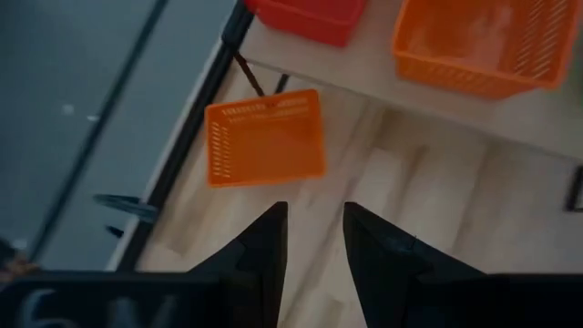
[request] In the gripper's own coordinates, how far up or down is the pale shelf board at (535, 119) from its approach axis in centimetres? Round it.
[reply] 1 centimetre up
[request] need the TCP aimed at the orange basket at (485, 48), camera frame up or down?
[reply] Up
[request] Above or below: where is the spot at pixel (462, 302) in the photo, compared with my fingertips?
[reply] Below
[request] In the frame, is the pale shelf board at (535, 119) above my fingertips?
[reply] Yes
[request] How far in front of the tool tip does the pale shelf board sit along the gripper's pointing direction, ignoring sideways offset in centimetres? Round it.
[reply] 14 centimetres
